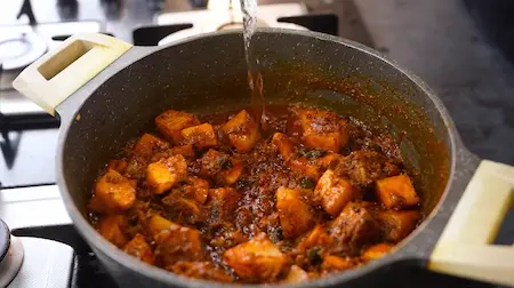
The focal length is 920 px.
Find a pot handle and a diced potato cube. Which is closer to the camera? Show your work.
Pot handle: at (67, 69), depth ~ 63.4 cm
Diced potato cube: at (256, 260), depth ~ 57.5 cm
Comparison: 57.5 < 63.4
Closer: diced potato cube
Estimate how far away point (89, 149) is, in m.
0.648
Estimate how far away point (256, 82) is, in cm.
72.6
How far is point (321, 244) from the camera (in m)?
0.599
